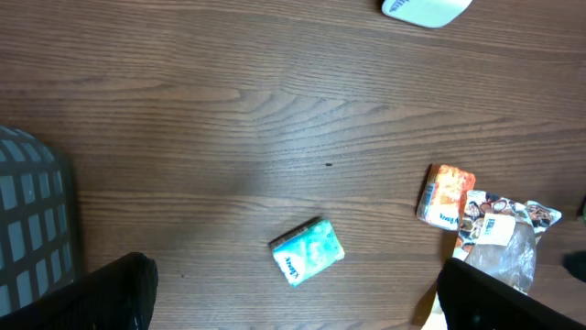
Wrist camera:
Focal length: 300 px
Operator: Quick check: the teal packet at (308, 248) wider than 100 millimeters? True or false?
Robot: false
